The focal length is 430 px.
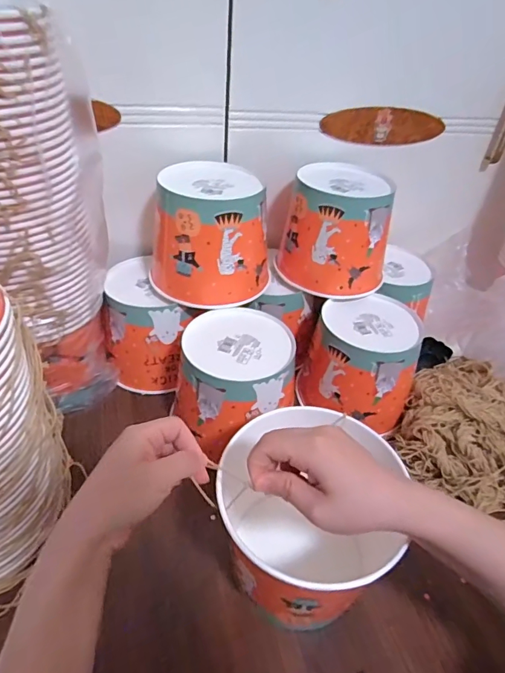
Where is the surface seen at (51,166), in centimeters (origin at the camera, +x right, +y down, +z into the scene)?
(-17.9, -15.2, 38.7)

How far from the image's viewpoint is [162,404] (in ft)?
1.985

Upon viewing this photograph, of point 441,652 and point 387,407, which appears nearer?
point 441,652

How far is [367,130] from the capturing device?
60.6 cm

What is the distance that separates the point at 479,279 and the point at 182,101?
1.855ft

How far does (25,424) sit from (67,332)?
0.144 meters

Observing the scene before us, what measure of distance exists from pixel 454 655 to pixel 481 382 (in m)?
0.336

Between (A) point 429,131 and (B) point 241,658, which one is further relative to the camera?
(A) point 429,131

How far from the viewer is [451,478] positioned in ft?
1.643

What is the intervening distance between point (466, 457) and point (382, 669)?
22.8cm

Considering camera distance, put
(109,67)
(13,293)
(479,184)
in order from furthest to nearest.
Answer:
(479,184) → (109,67) → (13,293)

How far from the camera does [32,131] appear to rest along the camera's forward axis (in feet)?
1.181

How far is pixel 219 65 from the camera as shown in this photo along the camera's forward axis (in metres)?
0.520

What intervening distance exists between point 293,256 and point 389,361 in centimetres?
19.0

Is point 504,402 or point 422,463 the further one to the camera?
point 504,402

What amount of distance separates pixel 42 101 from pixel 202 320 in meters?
0.268

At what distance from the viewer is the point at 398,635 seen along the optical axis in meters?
0.411

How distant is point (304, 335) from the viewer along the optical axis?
2.120ft

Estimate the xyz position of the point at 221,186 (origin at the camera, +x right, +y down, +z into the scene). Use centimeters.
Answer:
(-3.7, -18.5, 53.1)

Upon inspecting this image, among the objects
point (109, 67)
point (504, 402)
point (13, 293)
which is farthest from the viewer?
point (504, 402)

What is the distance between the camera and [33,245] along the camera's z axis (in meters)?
0.417

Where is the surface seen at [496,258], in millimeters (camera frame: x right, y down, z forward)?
(416, -133, 724)

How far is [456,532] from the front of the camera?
304 millimetres
